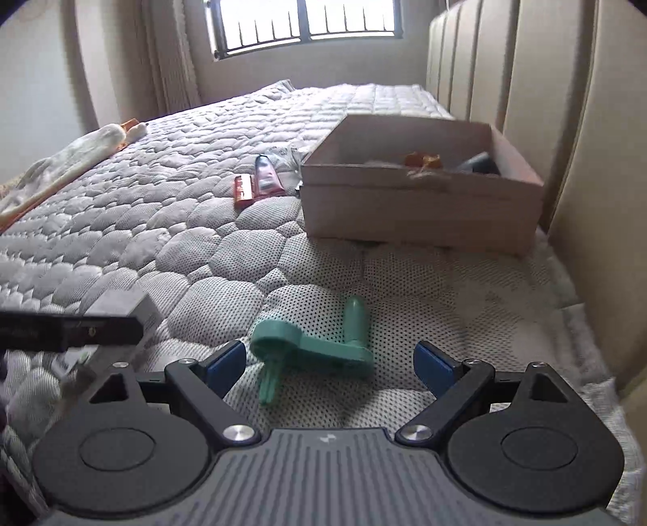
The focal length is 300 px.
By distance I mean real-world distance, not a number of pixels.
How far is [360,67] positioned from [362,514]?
2.239m

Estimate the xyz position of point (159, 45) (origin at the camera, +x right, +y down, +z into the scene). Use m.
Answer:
(-1.304, -1.757, 1.569)

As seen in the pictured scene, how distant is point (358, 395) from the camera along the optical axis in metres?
0.162

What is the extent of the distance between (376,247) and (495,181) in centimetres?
11.6

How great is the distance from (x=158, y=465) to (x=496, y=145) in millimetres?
397

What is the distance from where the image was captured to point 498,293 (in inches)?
7.86

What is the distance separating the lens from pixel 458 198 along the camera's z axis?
211 millimetres

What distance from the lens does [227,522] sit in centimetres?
3.2

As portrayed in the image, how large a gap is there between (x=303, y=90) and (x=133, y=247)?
1.086m

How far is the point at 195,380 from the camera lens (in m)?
0.076

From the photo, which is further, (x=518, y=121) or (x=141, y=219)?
(x=141, y=219)

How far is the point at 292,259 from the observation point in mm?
250

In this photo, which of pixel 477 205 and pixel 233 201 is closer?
pixel 477 205

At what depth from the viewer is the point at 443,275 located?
0.728ft

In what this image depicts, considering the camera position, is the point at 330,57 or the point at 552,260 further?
the point at 330,57

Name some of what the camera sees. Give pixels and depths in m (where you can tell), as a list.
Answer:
- grey hexagon-quilted mattress cover (170,226): 0.325 m
- beige padded channel-stitched headboard (505,60): 0.298 m
- barred window (307,24)

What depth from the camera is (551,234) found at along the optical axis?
238 millimetres

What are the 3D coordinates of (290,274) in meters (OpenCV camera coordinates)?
(-0.029, 0.002, 0.238)
